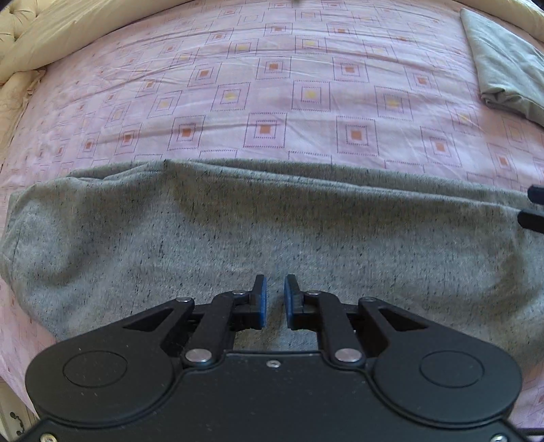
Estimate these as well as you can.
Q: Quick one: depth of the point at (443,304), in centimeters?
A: 14.0 cm
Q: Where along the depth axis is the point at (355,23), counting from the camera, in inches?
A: 9.5 in
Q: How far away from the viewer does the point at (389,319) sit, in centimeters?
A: 8.4 cm
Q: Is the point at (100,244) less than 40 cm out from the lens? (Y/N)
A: Y
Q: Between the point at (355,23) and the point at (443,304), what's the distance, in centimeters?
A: 33.2 cm
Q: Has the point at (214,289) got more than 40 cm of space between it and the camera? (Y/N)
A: N
